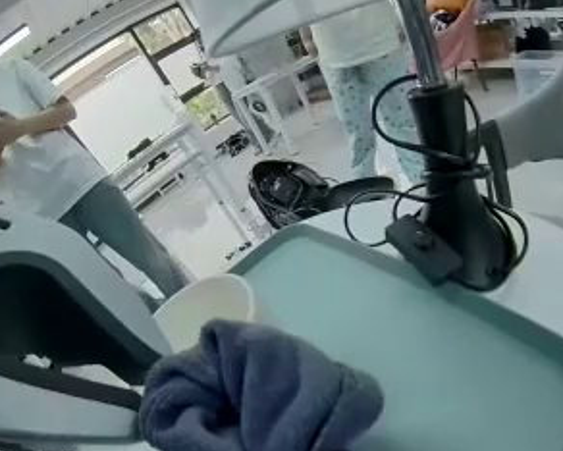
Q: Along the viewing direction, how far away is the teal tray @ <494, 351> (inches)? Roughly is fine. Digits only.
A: 6
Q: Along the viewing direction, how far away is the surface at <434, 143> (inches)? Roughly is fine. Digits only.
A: 7
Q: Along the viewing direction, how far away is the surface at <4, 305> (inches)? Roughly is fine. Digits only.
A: 3
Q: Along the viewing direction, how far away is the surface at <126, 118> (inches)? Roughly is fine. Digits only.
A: 162
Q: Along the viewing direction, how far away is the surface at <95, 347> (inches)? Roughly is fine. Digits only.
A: 4
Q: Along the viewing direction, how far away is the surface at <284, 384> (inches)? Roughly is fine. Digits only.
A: 3
